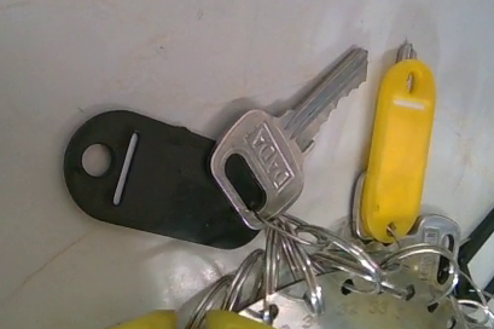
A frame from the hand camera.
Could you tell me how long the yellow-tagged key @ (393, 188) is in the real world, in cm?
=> I'd put the yellow-tagged key @ (393, 188) at 5.0 cm.
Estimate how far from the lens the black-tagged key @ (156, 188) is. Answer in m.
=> Close to 0.092 m.
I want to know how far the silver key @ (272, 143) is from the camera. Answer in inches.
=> Estimated at 4.1 in.
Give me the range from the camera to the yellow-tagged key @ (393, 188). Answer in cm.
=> Approximately 12.0 cm.
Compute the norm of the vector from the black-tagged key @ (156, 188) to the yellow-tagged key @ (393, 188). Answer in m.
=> Roughly 0.065 m in a straight line.
